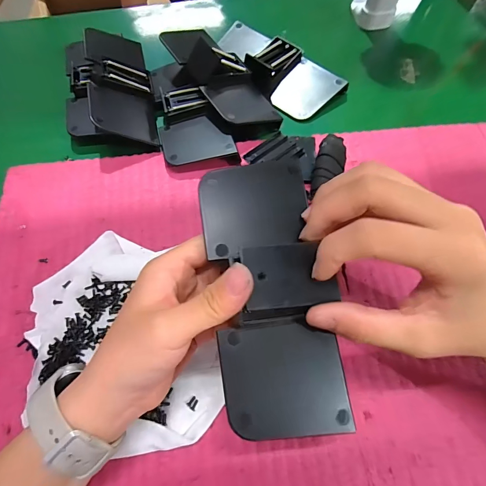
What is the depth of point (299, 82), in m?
0.382
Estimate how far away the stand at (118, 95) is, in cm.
37.1
